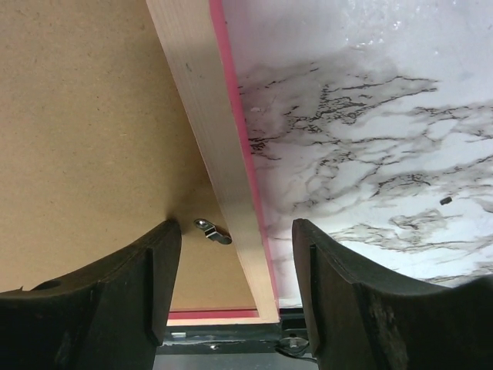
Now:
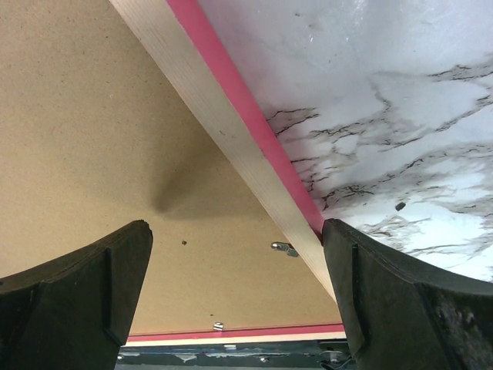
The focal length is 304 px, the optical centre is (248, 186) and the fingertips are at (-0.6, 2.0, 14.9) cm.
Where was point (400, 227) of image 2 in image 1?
[430, 220]
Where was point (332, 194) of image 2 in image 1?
[391, 181]
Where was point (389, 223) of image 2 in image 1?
[424, 216]
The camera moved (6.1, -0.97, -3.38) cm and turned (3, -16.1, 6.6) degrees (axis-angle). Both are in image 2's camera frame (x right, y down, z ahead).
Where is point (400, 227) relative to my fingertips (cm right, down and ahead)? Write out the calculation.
In image 1: (430, 220)
Lens distortion: small
Corrected for the turn = (430, 220) rotated by (-3, 16.1, -6.6) degrees = (581, 215)
Disparity in x = 581 - 400 = 181 px
Pixels from centre = 581 - 248 = 333 px
Depth = (focal length * move right - pixels from centre * move ahead) / disparity = (304 * 6.1 - 333 * (-3.38)) / 181 = (1854.4 - (-1125.54)) / 181 = 2979.94 / 181 = 16.5 cm
Right of the camera = (x - centre x) * depth / focal length = (400 - 248) * 16.5 / 304 = 8.2 cm
Down from the camera = (y - centre y) * depth / focal length = (227 - 186) * 16.5 / 304 = 2.2 cm
From the fingertips = (right, down, depth) - fingertips = (8.2, 2.2, 16.5) - (-0.6, 2.0, 14.9) = (8.8, 0.2, 1.6) cm
If I closed now, would that point be between the fingertips? no
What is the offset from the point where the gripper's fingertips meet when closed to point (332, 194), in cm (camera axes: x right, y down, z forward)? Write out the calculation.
In image 1: (391, 181)
Lens distortion: small
Corrected for the turn = (391, 181) rotated by (-3, 16.1, -6.6) degrees = (514, 172)
Disparity in x = 514 - 332 = 182 px
Pixels from centre = 514 - 248 = 266 px
Depth = (focal length * move right - pixels from centre * move ahead) / disparity = (304 * 6.1 - 266 * (-3.38)) / 182 = (1854.4 - (-899.08)) / 182 = 2753.48 / 182 = 15.1 cm
Right of the camera = (x - centre x) * depth / focal length = (332 - 248) * 15.1 / 304 = 4.2 cm
Down from the camera = (y - centre y) * depth / focal length = (194 - 186) * 15.1 / 304 = 0.4 cm
From the fingertips = (right, down, depth) - fingertips = (4.2, 0.4, 15.1) - (-0.6, 2.0, 14.9) = (4.8, -1.6, 0.2) cm
If I closed now, would that point be between the fingertips? maybe
